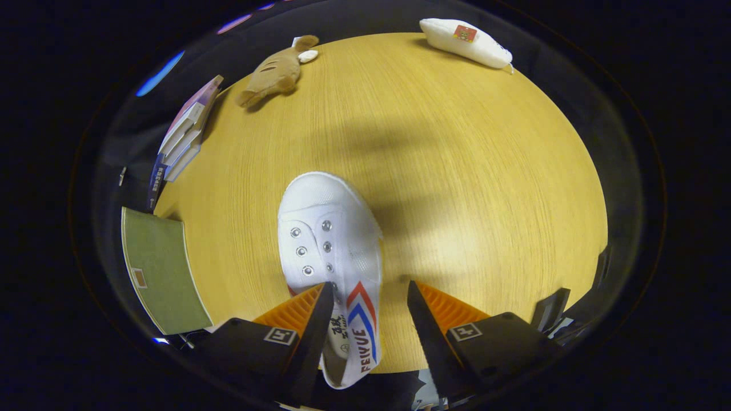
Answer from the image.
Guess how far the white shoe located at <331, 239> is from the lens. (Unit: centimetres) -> approx. 14 centimetres
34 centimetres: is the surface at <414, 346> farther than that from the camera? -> no
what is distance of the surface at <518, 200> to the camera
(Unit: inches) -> approx. 6 inches
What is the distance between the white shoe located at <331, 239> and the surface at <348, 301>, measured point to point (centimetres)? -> approx. 6 centimetres
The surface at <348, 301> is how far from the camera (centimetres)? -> approx. 13 centimetres
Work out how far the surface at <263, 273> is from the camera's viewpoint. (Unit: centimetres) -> approx. 19 centimetres
